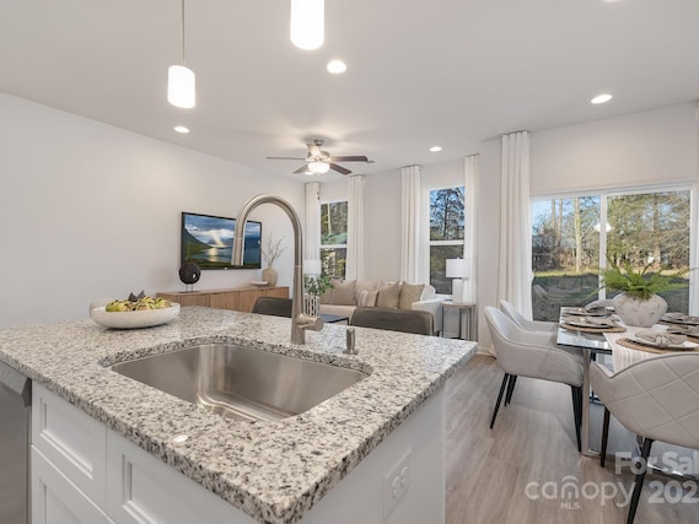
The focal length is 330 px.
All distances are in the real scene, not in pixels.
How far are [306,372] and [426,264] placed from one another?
4543 mm

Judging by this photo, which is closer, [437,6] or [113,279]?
[437,6]

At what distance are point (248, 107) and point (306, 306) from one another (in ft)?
8.43

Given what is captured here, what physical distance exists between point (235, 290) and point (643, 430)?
4.45m

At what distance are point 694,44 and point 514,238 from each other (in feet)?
7.03

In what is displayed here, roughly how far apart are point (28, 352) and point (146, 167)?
3731 millimetres

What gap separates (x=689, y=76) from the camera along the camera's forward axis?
2.81 meters

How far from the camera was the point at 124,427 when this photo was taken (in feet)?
2.00

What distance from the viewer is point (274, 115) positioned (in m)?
3.56

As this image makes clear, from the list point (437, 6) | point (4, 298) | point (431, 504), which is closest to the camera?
point (431, 504)

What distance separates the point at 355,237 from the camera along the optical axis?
5.93 m

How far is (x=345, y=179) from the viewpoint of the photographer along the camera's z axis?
6165 mm

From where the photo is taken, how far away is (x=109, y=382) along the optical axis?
0.81 m

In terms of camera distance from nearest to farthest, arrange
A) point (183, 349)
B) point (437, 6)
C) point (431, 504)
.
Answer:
point (431, 504), point (183, 349), point (437, 6)

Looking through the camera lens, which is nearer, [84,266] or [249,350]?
[249,350]

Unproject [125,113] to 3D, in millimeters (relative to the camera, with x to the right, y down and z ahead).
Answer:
(-2349, -1562, 3511)

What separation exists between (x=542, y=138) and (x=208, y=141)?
4167 millimetres

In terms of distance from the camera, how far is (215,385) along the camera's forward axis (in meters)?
1.27

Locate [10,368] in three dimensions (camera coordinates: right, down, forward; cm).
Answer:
(-108, 34, 106)

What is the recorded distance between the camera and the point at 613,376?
154cm

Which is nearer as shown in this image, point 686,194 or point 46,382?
point 46,382

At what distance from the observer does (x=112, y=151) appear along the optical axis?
3.82m

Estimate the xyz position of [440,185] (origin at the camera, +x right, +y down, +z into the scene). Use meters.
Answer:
(1.43, -1.19, 5.24)
